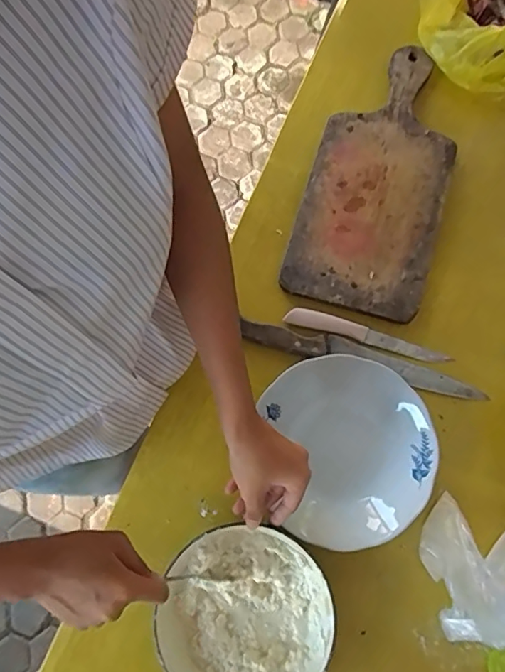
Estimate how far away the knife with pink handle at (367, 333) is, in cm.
61.4
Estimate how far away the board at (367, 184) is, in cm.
65.3
